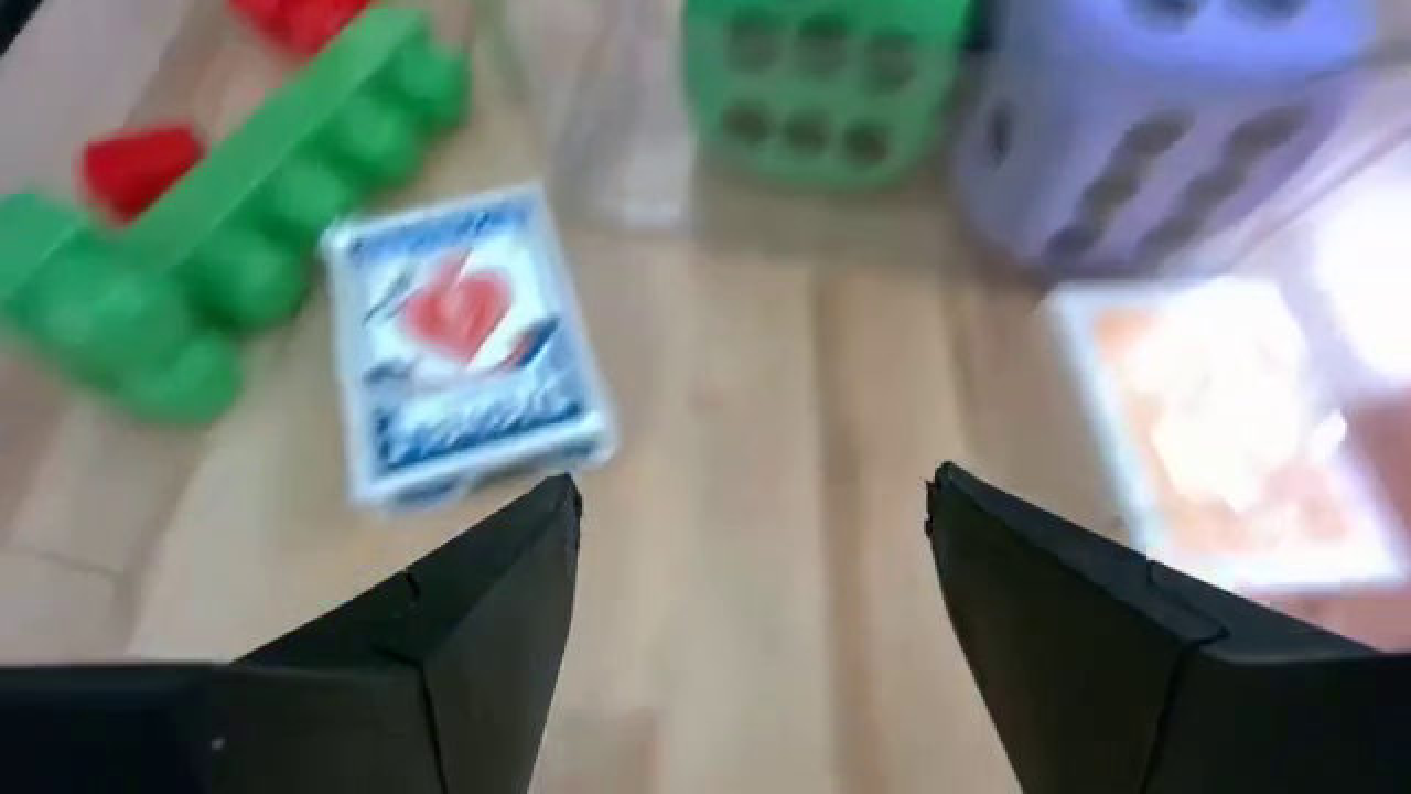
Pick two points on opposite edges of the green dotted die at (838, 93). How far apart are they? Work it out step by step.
Actual size: about 7.9 cm
Opposite edges: (688, 93), (946, 93)
Size in pixels = 946 - 688 = 258 px
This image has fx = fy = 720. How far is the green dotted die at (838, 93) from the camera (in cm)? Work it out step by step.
Distance = focal length * actual size / size in pixels = 720 * 7.9 / 258 = 22.0 cm
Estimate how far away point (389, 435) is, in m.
0.198
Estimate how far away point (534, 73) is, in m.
0.287
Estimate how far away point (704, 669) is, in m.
0.190
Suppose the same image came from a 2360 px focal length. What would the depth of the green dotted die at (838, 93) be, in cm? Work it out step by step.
Distance = focal length * actual size / size in pixels = 2360 * 7.9 / 258 = 72.3 cm
